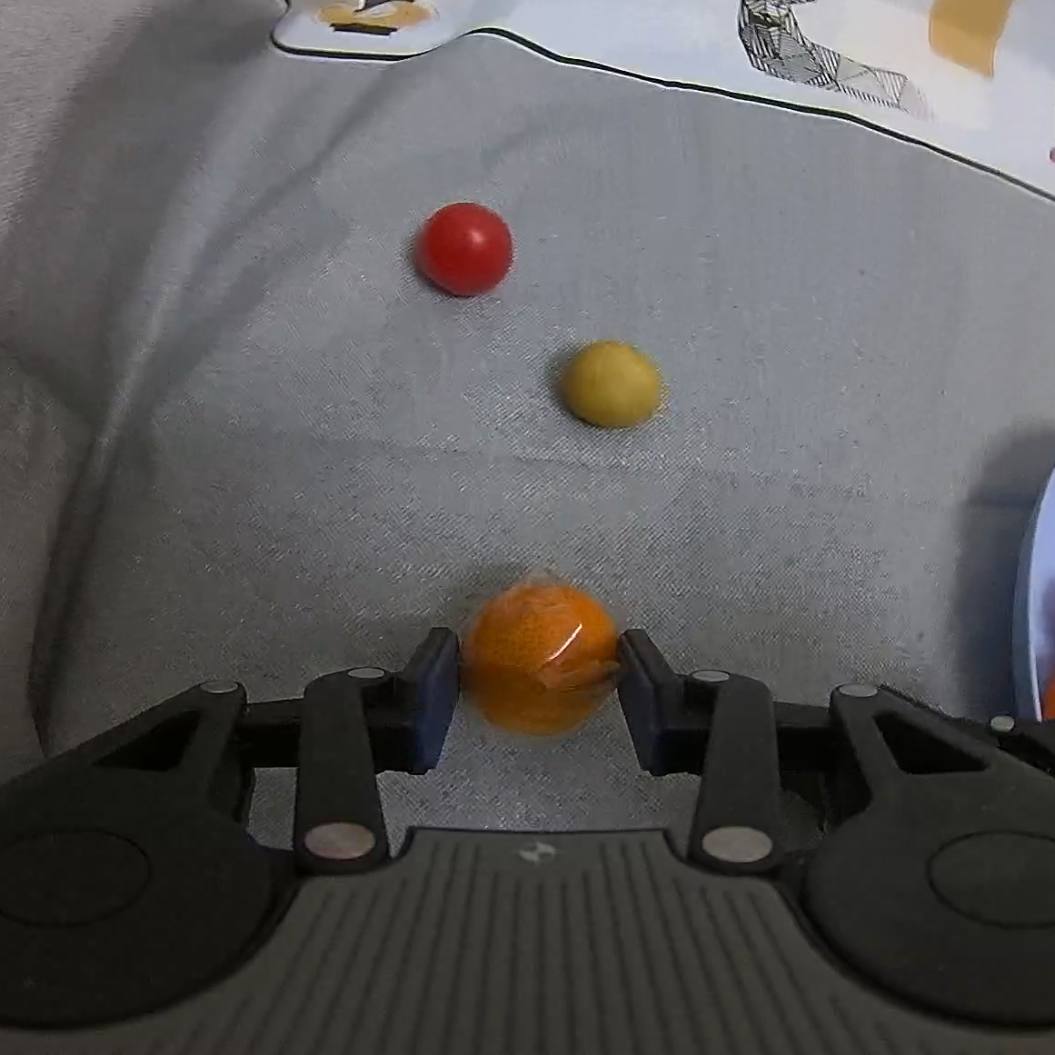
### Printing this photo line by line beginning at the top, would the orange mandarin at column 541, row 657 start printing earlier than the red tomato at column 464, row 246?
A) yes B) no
B

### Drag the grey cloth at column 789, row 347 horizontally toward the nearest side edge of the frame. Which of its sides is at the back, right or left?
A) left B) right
A

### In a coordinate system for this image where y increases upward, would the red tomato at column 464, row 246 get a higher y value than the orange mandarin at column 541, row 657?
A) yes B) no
A

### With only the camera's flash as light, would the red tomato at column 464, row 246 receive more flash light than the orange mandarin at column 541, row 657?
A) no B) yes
A

